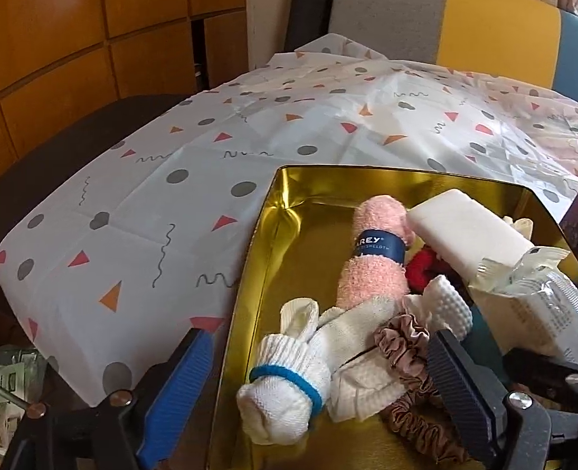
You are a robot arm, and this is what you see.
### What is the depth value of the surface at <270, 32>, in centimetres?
It's roughly 131.5 centimetres from the lens.

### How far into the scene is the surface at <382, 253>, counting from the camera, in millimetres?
I'd say 238 millimetres.

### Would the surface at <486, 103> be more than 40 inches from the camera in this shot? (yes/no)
No

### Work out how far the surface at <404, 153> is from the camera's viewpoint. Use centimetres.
Roughly 41.2 centimetres.

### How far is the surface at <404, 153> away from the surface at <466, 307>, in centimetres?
Estimated: 28.8 centimetres.

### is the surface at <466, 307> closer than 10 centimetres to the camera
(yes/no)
No

